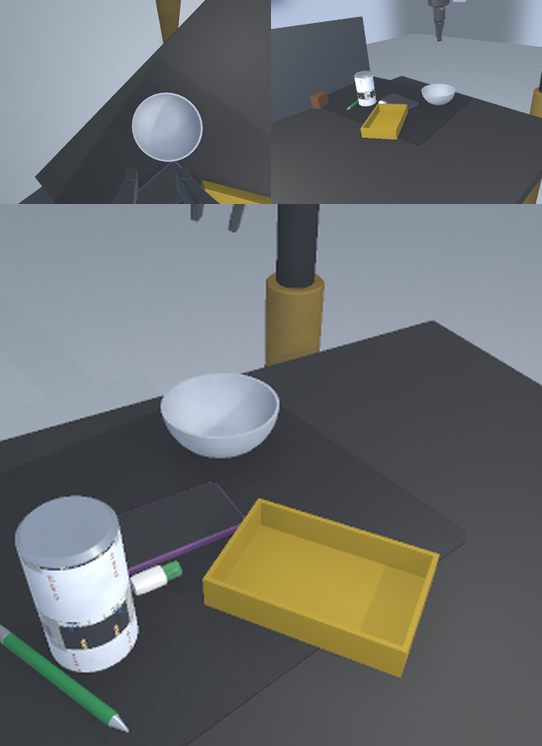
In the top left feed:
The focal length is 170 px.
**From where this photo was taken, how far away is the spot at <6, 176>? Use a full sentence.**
From the lens, the spot at <6, 176> is about 142.9 cm away.

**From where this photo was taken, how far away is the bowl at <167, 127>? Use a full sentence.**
From the lens, the bowl at <167, 127> is about 33.7 cm away.

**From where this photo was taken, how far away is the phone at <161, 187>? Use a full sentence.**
From the lens, the phone at <161, 187> is about 34.2 cm away.

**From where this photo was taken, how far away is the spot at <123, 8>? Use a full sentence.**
From the lens, the spot at <123, 8> is about 112.8 cm away.

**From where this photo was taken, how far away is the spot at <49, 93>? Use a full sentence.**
From the lens, the spot at <49, 93> is about 129.0 cm away.

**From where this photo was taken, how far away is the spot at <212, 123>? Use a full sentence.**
From the lens, the spot at <212, 123> is about 32.2 cm away.

